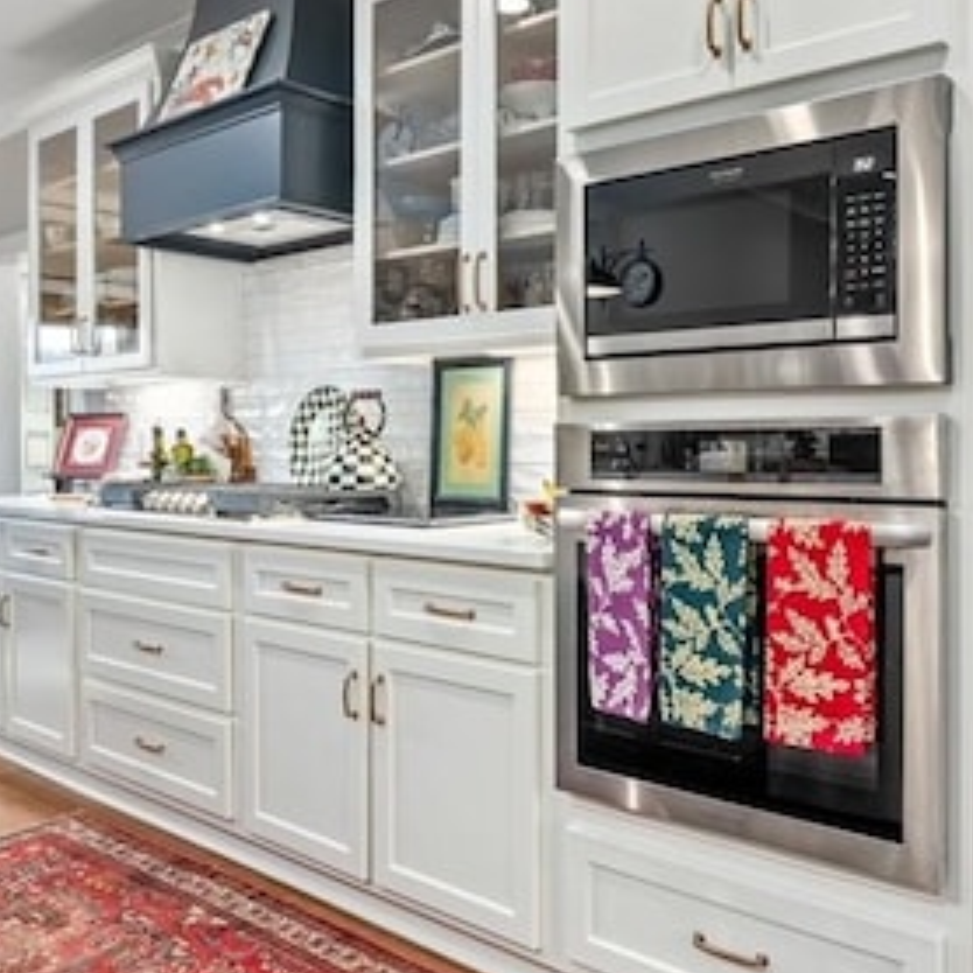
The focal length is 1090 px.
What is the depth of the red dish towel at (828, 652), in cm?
170.5
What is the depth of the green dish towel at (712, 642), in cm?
182.1
